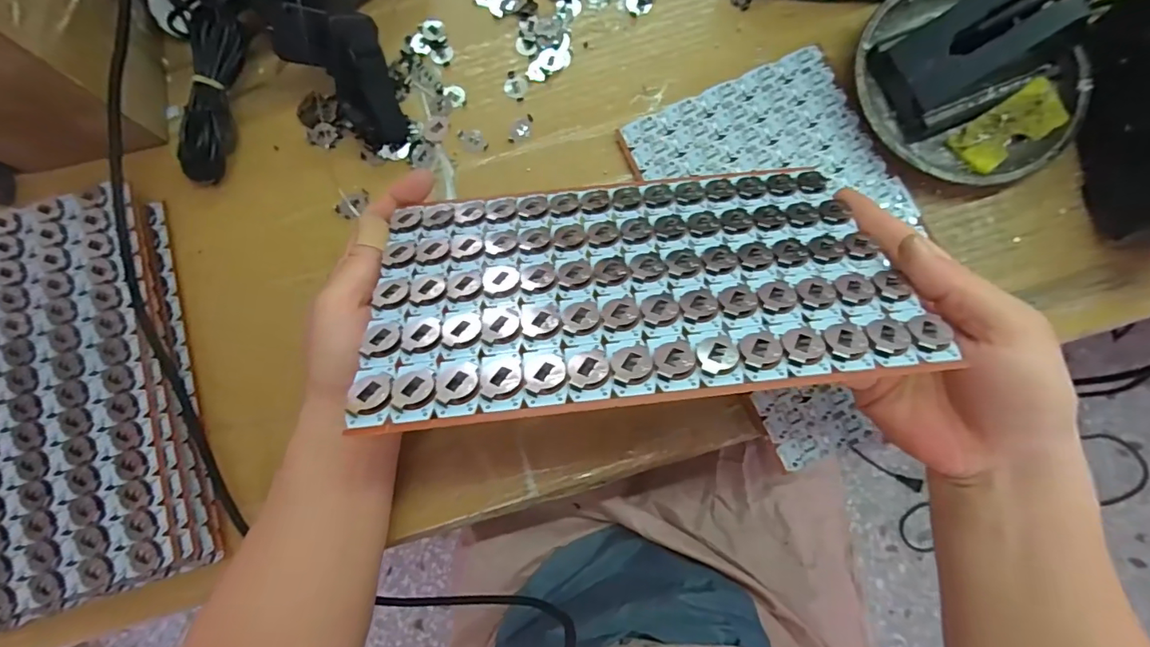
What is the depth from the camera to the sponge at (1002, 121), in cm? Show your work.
Edge pixels: (961, 160), (1059, 94)
Real size parallel to the image plane ≈ 7.7 cm
Size in pixels = √((1059 - 961)² + (160 - 94)²) = 118 px
Focal length ≈ 520 px
Distance = focal length × real size / size in pixels = 520 × 7.7 / 118 = 33.9 cm
